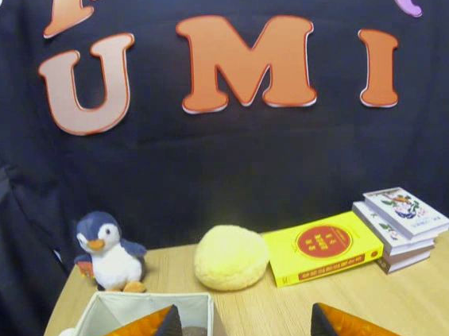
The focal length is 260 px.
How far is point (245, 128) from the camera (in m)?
0.663
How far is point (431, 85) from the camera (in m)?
0.659
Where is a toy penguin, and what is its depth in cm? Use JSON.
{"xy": [114, 256], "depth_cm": 49.8}
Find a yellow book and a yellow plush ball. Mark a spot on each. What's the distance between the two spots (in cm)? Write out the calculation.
Yellow book: at (332, 244), depth ≈ 58.3 cm
Yellow plush ball: at (230, 258), depth ≈ 49.6 cm
Offset in the image plane ≈ 23.4 cm
Depth offset = 58.3 − 49.6 = 8.7 cm
Distance = √(offset in the image plane² + depth offset²) = √(23.4² + 8.7²) = 25.0 cm
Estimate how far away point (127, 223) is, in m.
0.765
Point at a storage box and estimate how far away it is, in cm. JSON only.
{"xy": [114, 310], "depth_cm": 35.9}
